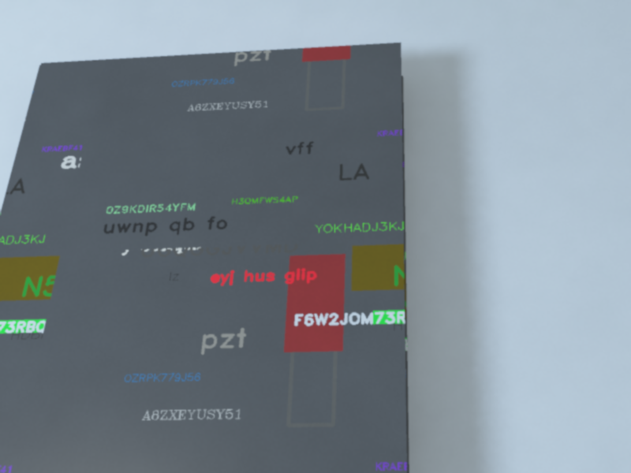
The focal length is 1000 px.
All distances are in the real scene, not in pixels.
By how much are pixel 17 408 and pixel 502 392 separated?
5.75 inches

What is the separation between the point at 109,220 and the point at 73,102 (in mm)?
59

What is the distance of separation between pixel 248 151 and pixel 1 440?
0.408 feet

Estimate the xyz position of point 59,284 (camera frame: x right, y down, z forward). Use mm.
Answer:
(-83, 15, 324)

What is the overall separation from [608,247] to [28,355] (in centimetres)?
18.9

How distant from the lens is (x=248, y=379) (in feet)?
0.973

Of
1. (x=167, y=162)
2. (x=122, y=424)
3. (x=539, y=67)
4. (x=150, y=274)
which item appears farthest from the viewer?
(x=539, y=67)

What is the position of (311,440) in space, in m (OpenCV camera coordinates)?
(-0.001, 0.058, 0.283)

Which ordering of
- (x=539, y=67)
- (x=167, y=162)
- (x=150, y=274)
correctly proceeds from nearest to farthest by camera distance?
(x=150, y=274) → (x=167, y=162) → (x=539, y=67)

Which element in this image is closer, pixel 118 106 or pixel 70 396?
pixel 70 396

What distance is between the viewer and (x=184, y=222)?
33.2 cm

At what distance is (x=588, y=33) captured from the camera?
0.384 metres

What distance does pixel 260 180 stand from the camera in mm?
339

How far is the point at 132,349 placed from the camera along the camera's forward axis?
1.007 feet

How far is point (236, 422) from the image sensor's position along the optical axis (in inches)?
11.38

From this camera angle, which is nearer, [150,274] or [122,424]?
[122,424]

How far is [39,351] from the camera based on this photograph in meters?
0.310

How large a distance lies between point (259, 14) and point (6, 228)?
0.141 meters

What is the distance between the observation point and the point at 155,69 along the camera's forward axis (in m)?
0.374

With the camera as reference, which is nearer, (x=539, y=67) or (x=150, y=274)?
(x=150, y=274)

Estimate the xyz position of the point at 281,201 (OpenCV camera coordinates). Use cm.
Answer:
(-1.1, -1.2, 33.2)

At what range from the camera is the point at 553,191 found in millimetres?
345

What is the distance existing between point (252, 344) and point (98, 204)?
8.0 cm
